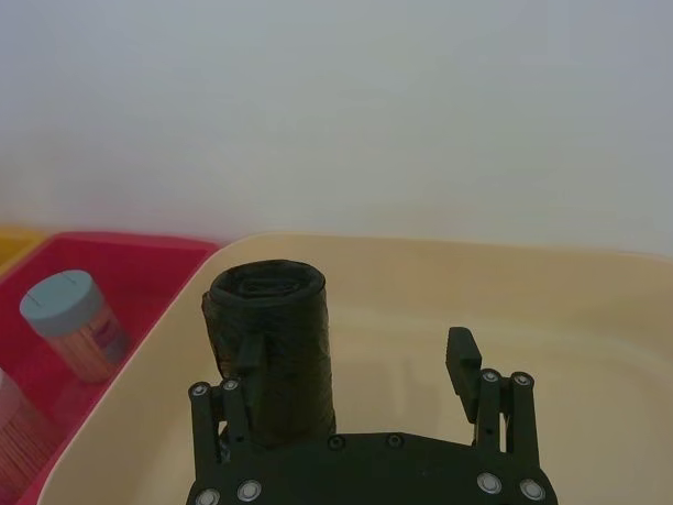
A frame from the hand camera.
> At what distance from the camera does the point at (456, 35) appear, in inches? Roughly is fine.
9
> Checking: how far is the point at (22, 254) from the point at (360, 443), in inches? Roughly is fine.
16
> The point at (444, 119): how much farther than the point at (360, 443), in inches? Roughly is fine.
6
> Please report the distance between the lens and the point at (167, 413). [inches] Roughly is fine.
12
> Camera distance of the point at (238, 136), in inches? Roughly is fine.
12
